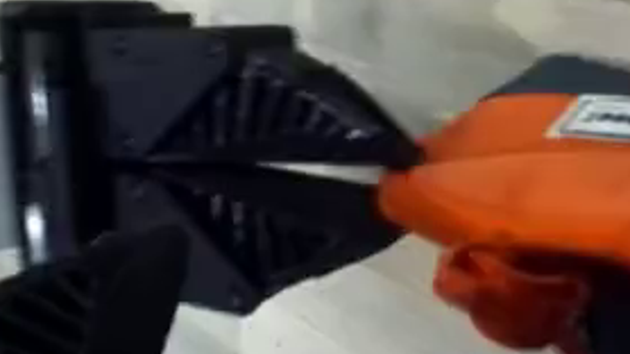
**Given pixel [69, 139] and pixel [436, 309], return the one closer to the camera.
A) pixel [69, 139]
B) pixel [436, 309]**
A)

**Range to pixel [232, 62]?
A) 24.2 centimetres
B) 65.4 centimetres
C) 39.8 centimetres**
A)

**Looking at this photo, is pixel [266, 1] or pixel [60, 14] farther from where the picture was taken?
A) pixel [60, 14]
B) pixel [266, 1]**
B)

